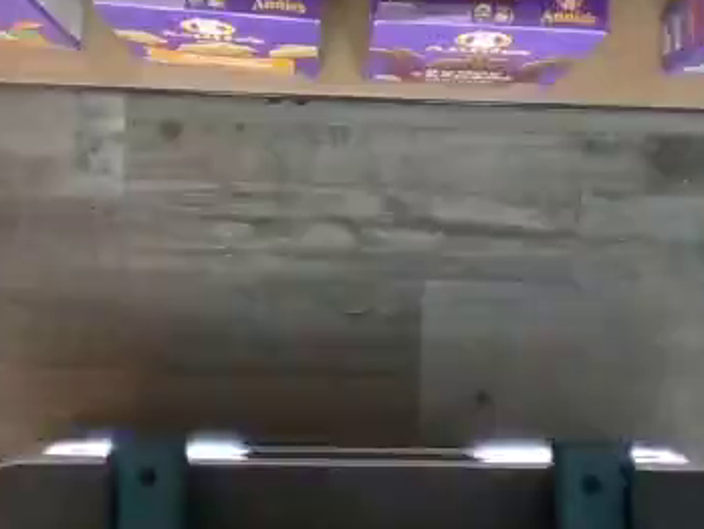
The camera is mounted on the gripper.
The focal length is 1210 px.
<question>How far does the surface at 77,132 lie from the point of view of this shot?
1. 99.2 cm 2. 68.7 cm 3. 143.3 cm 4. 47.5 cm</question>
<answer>1.</answer>
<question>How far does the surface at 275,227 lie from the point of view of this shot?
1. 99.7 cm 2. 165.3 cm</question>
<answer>1.</answer>
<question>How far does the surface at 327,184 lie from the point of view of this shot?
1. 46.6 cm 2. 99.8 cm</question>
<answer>2.</answer>
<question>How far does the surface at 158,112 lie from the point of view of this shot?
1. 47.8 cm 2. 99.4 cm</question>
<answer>2.</answer>
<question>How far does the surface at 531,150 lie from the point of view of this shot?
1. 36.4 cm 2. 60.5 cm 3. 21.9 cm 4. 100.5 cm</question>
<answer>4.</answer>
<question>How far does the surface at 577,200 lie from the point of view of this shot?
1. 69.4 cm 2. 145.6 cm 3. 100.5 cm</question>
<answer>3.</answer>
